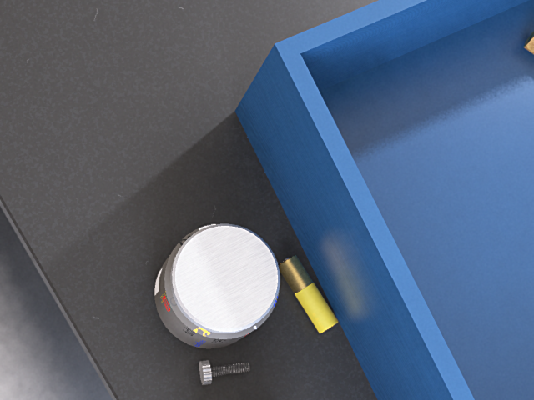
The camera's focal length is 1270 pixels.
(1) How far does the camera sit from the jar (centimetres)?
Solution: 93.6
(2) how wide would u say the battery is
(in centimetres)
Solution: 1.8
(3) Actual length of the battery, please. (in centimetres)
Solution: 6.6
